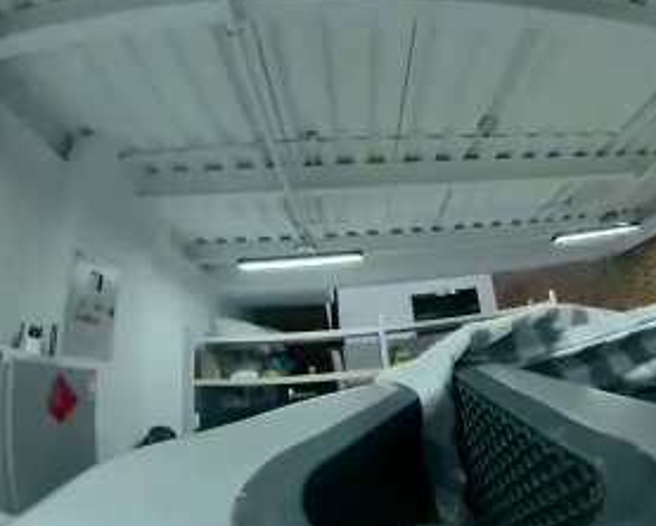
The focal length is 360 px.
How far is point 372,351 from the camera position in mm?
4819

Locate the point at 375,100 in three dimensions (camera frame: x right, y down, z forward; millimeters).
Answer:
(234, -885, 1813)

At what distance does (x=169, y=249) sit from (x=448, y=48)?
9.774ft

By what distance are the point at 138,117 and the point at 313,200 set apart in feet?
4.918

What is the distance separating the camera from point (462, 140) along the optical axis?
7.112ft

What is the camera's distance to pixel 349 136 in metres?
2.143

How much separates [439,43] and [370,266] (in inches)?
117.27

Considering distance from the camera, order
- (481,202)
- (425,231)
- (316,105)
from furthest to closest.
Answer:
(425,231) > (481,202) > (316,105)

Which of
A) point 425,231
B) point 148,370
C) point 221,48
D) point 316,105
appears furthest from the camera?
point 425,231

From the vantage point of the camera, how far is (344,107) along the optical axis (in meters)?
1.885

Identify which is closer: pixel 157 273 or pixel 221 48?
pixel 221 48

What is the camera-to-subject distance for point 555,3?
3.172 feet

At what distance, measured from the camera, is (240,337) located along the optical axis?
3.610 meters

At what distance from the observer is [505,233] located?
3.696 meters

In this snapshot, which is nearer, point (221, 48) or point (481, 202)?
point (221, 48)

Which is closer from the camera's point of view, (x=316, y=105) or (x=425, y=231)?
(x=316, y=105)

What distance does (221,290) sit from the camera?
4.310 m

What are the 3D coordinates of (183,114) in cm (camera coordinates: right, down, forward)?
(-86.7, -81.3, 196.3)

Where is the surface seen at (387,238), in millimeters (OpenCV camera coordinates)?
(627, -258, 3818)

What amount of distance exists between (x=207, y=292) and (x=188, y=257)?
0.589m

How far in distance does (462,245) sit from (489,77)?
239.4 centimetres

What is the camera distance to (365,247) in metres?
3.823

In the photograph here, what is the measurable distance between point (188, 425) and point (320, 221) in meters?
2.281
